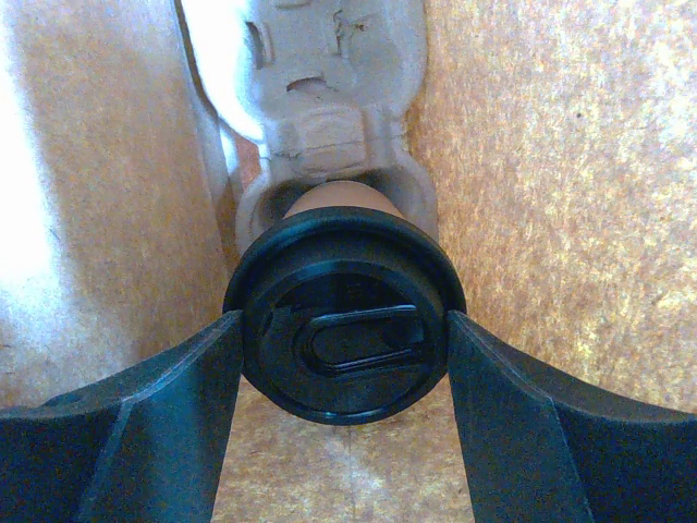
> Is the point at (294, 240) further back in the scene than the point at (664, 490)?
Yes.
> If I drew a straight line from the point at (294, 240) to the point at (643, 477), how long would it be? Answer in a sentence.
It comes to 8.8 centimeters.
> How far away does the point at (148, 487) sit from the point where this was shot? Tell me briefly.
Around 3.0 centimeters.
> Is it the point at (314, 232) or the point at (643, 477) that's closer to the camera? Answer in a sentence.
It's the point at (643, 477).
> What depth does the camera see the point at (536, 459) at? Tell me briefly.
About 3.1 centimeters from the camera.
